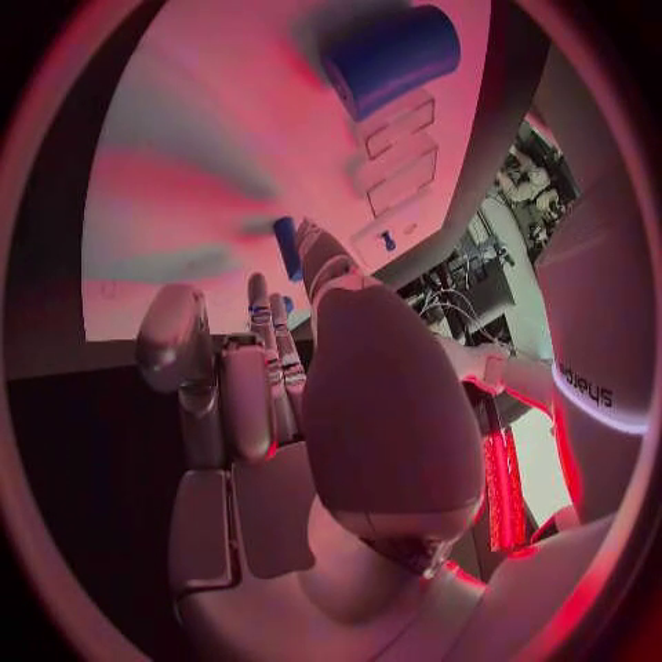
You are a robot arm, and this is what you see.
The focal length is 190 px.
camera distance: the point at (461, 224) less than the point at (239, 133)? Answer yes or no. No.
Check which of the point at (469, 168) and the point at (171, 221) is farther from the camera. The point at (469, 168).
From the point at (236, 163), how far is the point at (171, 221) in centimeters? ~5.0 centimetres.
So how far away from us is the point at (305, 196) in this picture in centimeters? ~12.8 centimetres.
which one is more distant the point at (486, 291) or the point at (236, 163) The point at (486, 291).
